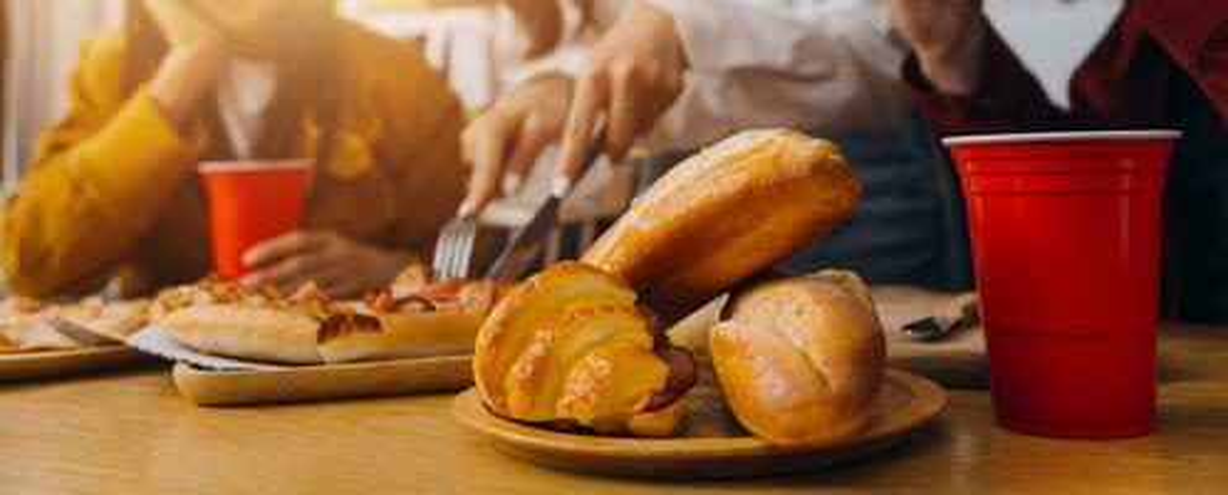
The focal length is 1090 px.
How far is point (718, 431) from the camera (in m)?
0.52
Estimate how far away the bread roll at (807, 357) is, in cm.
50.4
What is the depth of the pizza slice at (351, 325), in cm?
78.4
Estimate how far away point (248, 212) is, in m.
1.41
